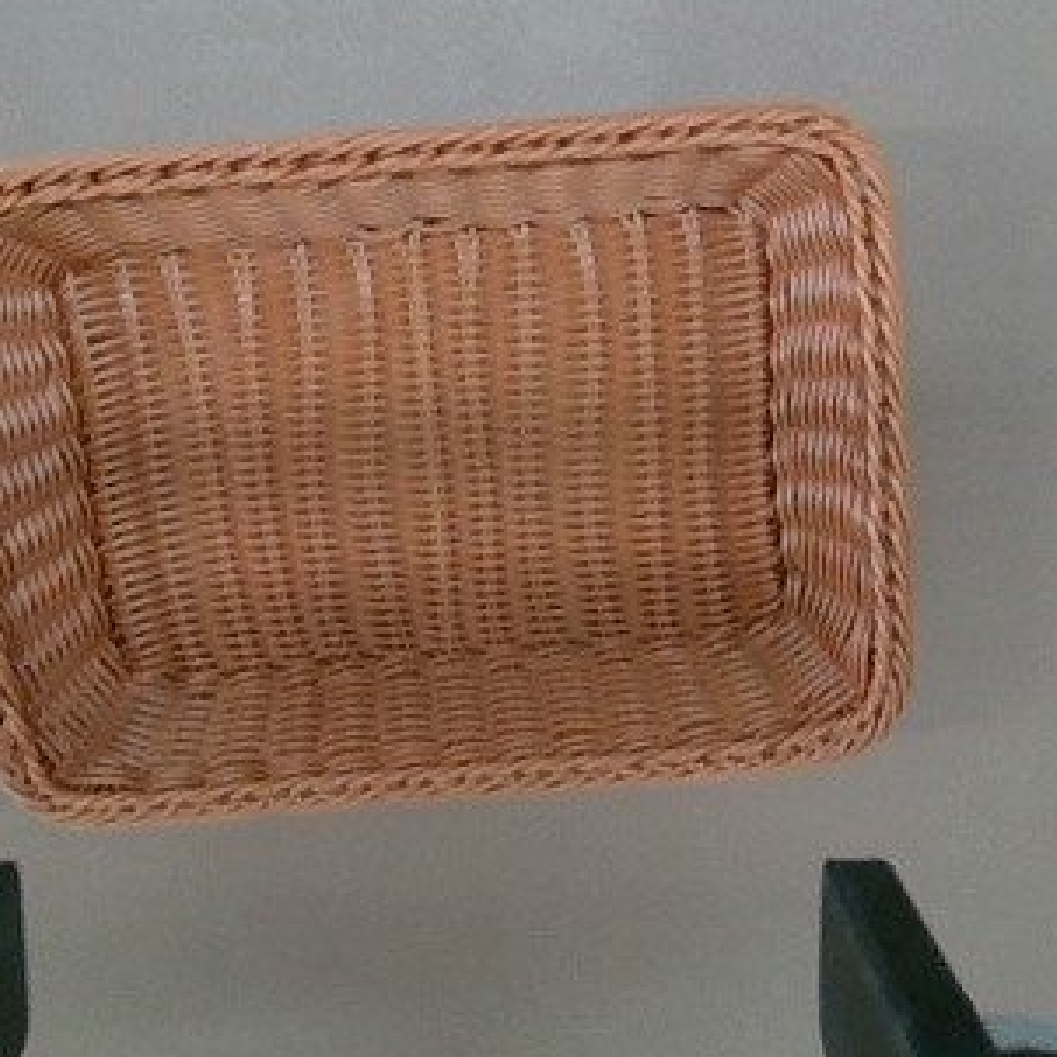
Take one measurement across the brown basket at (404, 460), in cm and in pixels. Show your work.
Actual size ≈ 23.8 cm
Edges: (391, 136), (442, 792)
Size in pixels = √((442 - 391)² + (792 - 136)²) = 658 px
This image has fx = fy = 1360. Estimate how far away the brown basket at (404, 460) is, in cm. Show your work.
Depth = focal length × actual size / size in pixels = 1360 × 23.8 / 658 = 49.2 cm
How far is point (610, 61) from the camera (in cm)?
51.7
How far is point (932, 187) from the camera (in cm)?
52.8
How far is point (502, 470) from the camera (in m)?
0.539
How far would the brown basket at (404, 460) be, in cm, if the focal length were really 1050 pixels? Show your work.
Depth = focal length × actual size / size in pixels = 1050 × 23.8 / 658 = 38.0 cm
